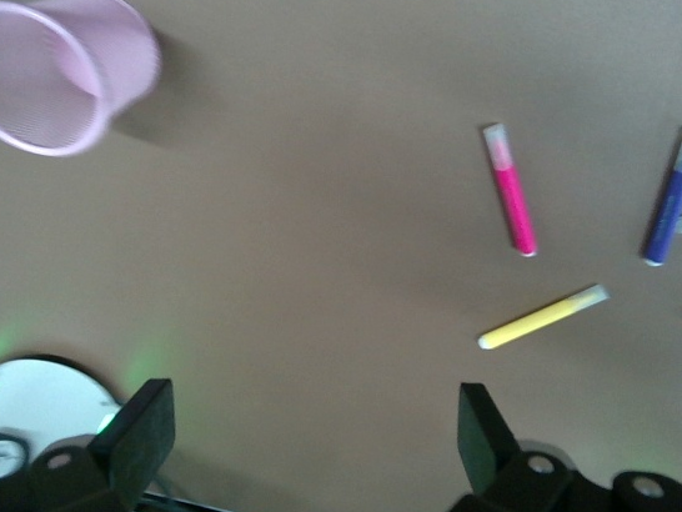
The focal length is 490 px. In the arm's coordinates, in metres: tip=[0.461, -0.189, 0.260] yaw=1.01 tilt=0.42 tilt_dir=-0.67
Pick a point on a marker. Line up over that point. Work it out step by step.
Marker: pixel (595, 295)
Going straight down, the gripper lands at: (348, 144)
Offset right in the picture ≈ 0.237 m
Offset up in the picture ≈ -0.156 m
Picture right, in the arm's axes = (cos(yaw), sin(yaw)) = (cos(1.01), sin(1.01)) = (0.532, 0.847)
Picture up, in the arm's axes = (-sin(yaw), cos(yaw)) = (-0.847, 0.532)
Move = offset right × picture right + offset up × picture up = 0.237 × (0.532, 0.847) + (-0.156) × (-0.847, 0.532) = (0.258, 0.118) m
New position = tip + move = (0.461, -0.189) + (0.258, 0.118) = (0.719, -0.071) m
Length of the move = √(0.258² + 0.118²) = 0.284 m
Lined up to begin with (within 0.02 m)? 0.284 ≥ 0.02, so no
